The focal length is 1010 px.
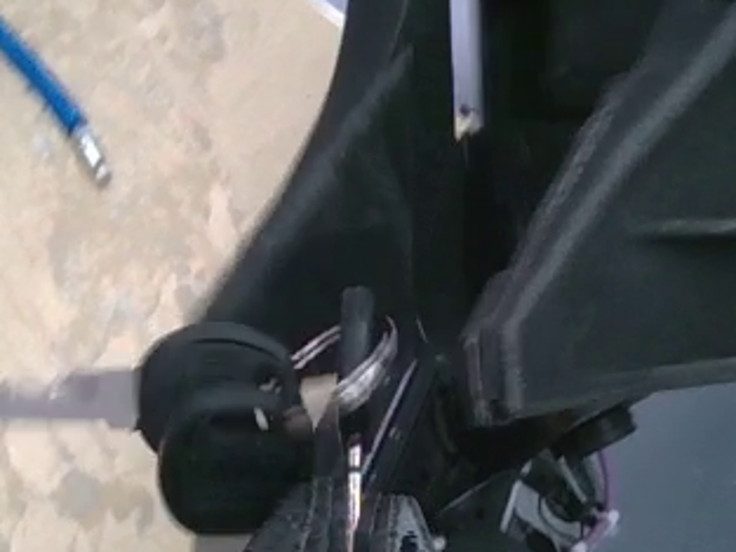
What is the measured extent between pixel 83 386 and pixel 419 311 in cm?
33.0

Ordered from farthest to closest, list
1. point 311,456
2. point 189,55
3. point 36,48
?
point 189,55, point 36,48, point 311,456

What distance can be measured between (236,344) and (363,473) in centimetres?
3.9

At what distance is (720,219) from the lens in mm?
158

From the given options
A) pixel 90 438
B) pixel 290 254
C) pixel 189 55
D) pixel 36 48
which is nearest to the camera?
pixel 290 254

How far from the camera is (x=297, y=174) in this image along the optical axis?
0.20 m

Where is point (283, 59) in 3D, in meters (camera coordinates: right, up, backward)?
(-0.056, 0.143, -0.687)

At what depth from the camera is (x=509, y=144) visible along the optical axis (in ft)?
0.72

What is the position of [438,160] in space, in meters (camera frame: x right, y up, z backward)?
(0.015, 0.024, -0.218)

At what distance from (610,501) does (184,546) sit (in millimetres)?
280

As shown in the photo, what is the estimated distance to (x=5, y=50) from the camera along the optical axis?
574 mm

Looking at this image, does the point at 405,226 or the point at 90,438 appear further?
the point at 90,438

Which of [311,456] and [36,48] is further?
[36,48]

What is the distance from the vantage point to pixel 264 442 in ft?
0.50

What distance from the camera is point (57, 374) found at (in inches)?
19.55

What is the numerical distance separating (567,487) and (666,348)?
47.8cm

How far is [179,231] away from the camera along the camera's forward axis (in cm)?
57.4

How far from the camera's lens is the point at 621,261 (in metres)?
0.14

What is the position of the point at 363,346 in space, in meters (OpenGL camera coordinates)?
(-0.001, -0.011, -0.160)

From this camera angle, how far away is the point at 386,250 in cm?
20.5

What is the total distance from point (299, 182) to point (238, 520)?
72mm

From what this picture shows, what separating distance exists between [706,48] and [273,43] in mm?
557

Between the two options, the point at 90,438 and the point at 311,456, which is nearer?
the point at 311,456
